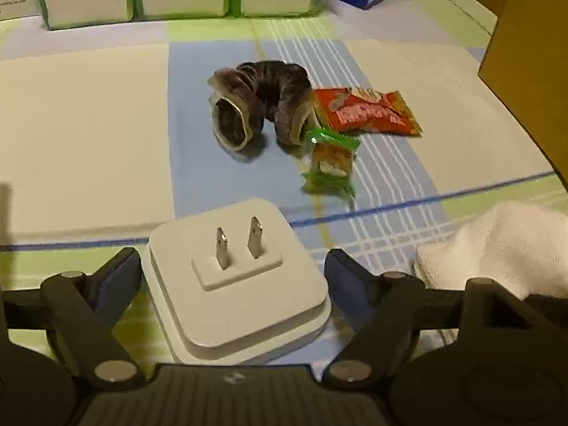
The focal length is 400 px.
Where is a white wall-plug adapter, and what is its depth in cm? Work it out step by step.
Pixel: (237, 289)
Edge pixels: (157, 310), (313, 261)
Size in pixels = √((313 − 157)² + (310 − 261)²) = 164 px
True size ≈ 5.8 cm
Depth = focal length × true size / size in pixels = 400 × 5.8 / 164 = 14.1 cm
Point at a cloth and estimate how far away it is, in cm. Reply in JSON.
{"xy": [529, 248], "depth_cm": 13.1}
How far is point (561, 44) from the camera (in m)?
0.206
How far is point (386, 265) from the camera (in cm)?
17.4
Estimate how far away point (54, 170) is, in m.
0.202
